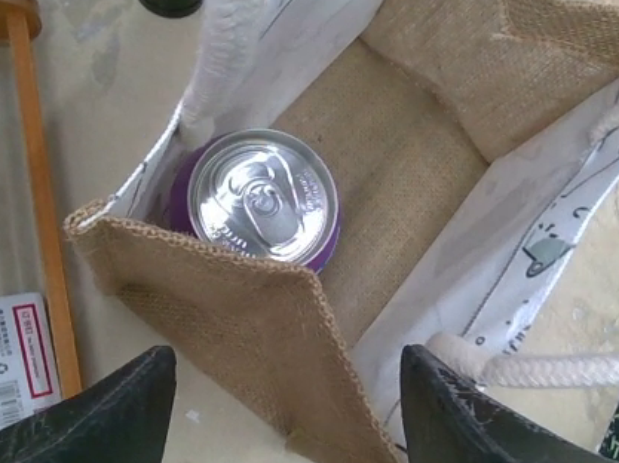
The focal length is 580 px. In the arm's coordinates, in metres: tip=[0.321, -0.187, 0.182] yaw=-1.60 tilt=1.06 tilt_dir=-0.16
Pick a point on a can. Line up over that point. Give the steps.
Can: at (254, 193)
Spot straight below the gripper: (233, 371)
Offset right in the image ≈ -0.004 m
Offset up in the image ≈ 0.060 m
Image right, in the arm's axes = (cos(yaw), sin(yaw)) = (cos(-1.60), sin(-1.60)) = (-0.029, -1.000)
Image up, in the arm's axes = (-sin(yaw), cos(yaw)) = (1.000, -0.029)
Move = offset right · image right + offset up · image up = -0.004 · (-0.029, -1.000) + 0.060 · (1.000, -0.029) = (0.060, 0.002) m
New position = tip + move = (0.321, -0.187) + (0.060, 0.002) = (0.381, -0.185) m
Distance to move = √(0.060² + 0.002²) = 0.060 m
Lined up already (within 0.02 m)? 0.060 ≥ 0.02, so no
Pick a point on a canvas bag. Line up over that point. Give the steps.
Canvas bag: at (411, 45)
Spot straight below the gripper: (233, 371)
Offset right in the image ≈ 0.084 m
Offset up in the image ≈ 0.169 m
Image right, in the arm's axes = (cos(yaw), sin(yaw)) = (cos(-1.60), sin(-1.60)) = (-0.029, -1.000)
Image up, in the arm's axes = (-sin(yaw), cos(yaw)) = (1.000, -0.029)
Move = offset right · image right + offset up · image up = 0.084 · (-0.029, -1.000) + 0.169 · (1.000, -0.029) = (0.167, -0.089) m
New position = tip + move = (0.321, -0.187) + (0.167, -0.089) = (0.488, -0.276) m
Distance to move = √(0.167² + (-0.089)²) = 0.189 m
Lined up already (within 0.02 m)? 0.189 ≥ 0.02, so no
